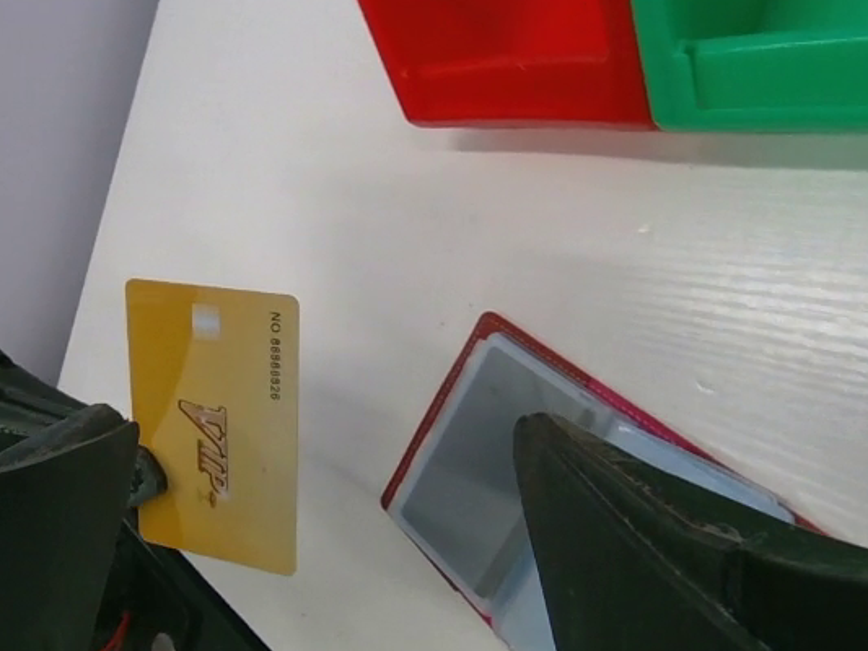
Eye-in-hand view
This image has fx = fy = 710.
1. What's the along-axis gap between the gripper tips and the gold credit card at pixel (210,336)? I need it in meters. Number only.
0.045
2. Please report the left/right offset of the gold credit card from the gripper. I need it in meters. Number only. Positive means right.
-0.032
